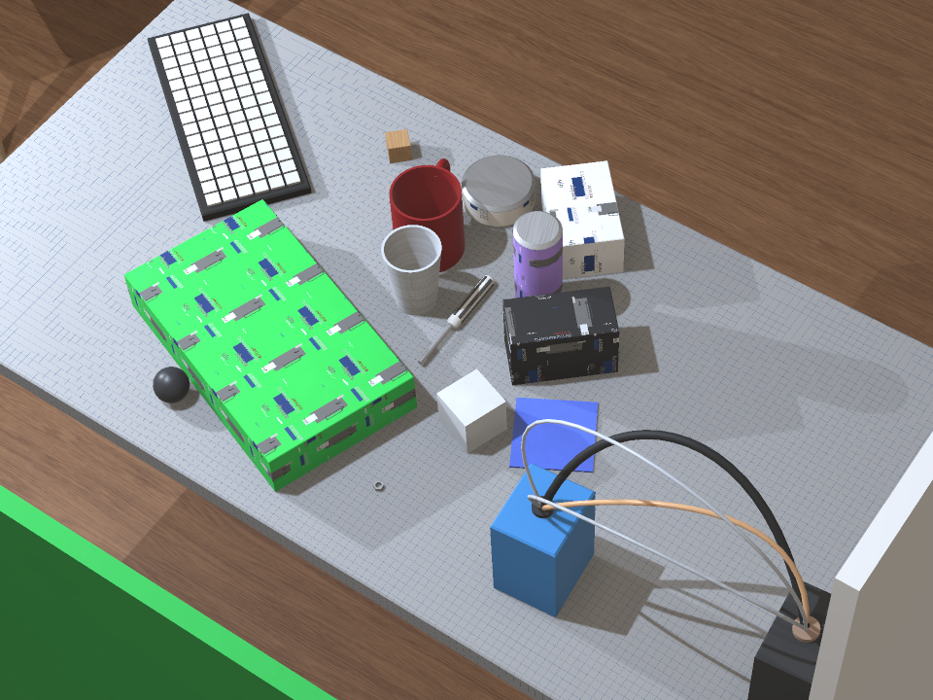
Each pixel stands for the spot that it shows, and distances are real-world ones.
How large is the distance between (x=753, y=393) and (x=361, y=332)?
0.43 m

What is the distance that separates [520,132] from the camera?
3.48m

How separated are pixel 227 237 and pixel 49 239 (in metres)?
0.23

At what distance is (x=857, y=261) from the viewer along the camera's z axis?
3293 millimetres

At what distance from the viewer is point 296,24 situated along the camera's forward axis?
365.4 cm

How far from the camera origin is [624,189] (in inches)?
133.86

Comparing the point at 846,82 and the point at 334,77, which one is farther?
the point at 846,82

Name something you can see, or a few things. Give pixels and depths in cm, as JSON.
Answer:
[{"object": "tile", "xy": [551, 437], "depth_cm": 216.5}, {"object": "cube", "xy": [471, 410], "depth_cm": 212.9}]

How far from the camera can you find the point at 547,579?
1.99m

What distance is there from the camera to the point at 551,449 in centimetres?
215.6

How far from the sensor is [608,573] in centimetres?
207.0

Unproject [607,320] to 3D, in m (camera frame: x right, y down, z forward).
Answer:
(0.150, -0.031, 2.161)

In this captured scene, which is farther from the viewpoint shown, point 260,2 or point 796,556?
point 260,2

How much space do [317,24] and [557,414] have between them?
5.409 ft

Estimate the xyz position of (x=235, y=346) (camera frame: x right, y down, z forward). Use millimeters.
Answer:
(-247, -4, 2182)

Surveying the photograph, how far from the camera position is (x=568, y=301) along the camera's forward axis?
7.143ft

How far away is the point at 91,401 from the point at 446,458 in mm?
396

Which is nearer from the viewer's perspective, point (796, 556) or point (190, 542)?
point (796, 556)
